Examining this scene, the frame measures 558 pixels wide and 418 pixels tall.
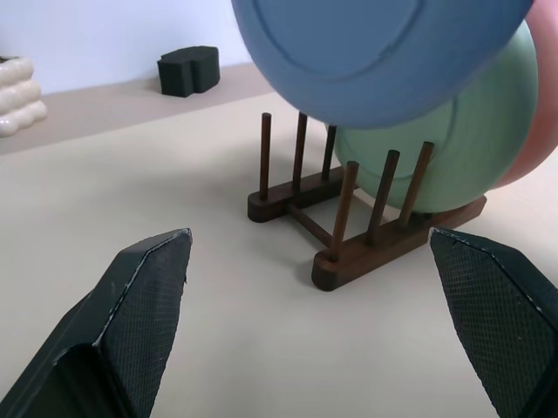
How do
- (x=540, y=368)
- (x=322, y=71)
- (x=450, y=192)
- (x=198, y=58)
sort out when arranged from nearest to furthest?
1. (x=540, y=368)
2. (x=322, y=71)
3. (x=450, y=192)
4. (x=198, y=58)

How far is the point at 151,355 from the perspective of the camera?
0.238ft

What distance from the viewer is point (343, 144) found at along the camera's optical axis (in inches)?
12.37

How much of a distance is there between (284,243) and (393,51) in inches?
6.47

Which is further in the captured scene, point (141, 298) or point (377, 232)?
point (377, 232)

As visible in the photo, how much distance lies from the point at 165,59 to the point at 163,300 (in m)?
0.580

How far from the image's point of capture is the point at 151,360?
72mm

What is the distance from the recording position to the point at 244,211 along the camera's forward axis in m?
0.316

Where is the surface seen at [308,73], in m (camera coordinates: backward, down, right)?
(-0.209, -0.082, 0.018)

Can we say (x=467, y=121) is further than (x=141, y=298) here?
Yes

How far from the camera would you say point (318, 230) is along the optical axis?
288 mm

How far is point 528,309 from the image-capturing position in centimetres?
6.2

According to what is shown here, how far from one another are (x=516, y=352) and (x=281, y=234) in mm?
231

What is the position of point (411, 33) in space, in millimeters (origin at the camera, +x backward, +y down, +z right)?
(-161, -82, 62)

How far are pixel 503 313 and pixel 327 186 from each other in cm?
27.1

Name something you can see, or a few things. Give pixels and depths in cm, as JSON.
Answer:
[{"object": "black block", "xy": [187, 70], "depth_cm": 57.3}, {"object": "green plate", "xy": [462, 148], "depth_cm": 24.2}, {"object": "wooden dish rack", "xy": [366, 252], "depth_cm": 25.7}]

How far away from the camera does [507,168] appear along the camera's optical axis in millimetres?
249

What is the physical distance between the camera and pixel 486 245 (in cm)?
7.9
